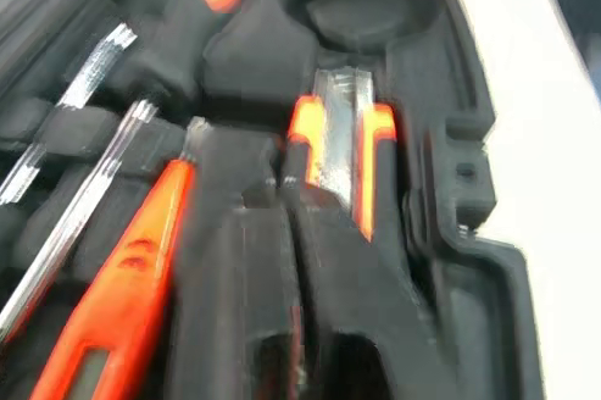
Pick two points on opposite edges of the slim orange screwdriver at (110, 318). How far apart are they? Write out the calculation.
Physical span ≈ 1.8 cm
Edge pixels: (78, 304), (158, 341)
Span in pixels = √((158 − 78)² + (341 − 304)²) = 88 px
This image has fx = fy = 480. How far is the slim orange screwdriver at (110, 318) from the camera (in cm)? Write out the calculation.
Depth = focal length × physical span / span in pixels = 480 × 1.8 / 88 = 9.8 cm
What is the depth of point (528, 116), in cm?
16.6
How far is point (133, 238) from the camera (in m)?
0.11
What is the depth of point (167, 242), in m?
0.11
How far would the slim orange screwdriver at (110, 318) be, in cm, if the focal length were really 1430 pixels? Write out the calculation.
Depth = focal length × physical span / span in pixels = 1430 × 1.8 / 88 = 29.2 cm
